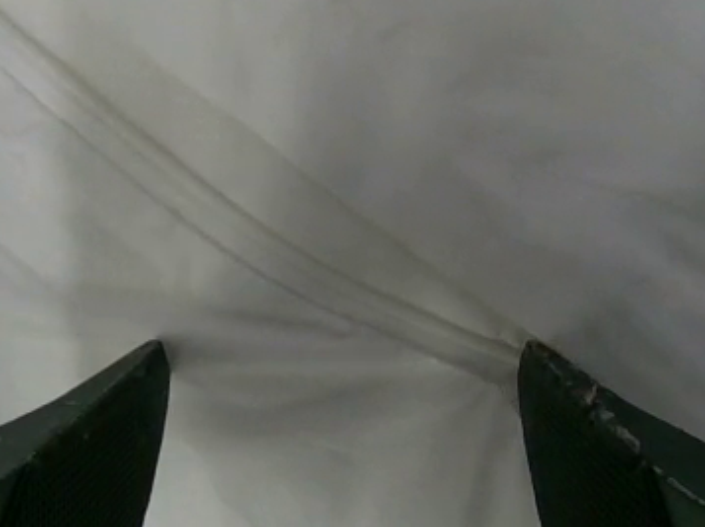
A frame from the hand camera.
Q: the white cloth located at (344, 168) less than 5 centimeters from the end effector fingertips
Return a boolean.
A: True
